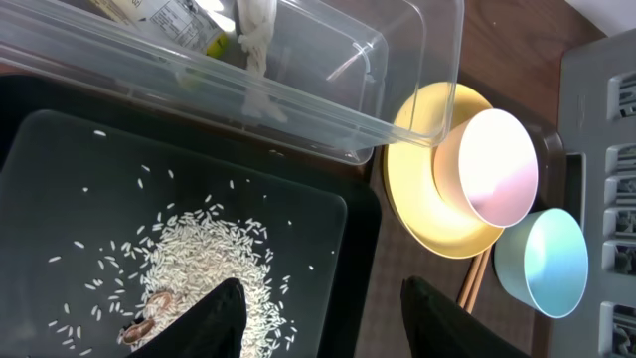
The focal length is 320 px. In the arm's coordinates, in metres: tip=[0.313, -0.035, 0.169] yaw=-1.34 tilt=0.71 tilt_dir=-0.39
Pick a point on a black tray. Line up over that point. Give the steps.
Black tray: pixel (32, 94)
Going straight down, the gripper lands at: (220, 242)
Error right in the picture ≈ -0.117 m
Error up in the picture ≈ 0.093 m
Picture right, in the arm's axes = (cos(yaw), sin(yaw)) = (cos(-1.34), sin(-1.34)) = (0.229, -0.973)
Picture up, in the arm's axes = (-sin(yaw), cos(yaw)) = (0.973, 0.229)
Move = error right * picture right + error up * picture up = -0.117 * (0.229, -0.973) + 0.093 * (0.973, 0.229) = (0.064, 0.135) m
Target = tip + move = (0.313, -0.035) + (0.064, 0.135) = (0.377, 0.100) m
Distance to move = sqrt(0.064^2 + 0.135^2) = 0.149 m
Lined up already (within 0.02 m)? 0.149 >= 0.02, so no
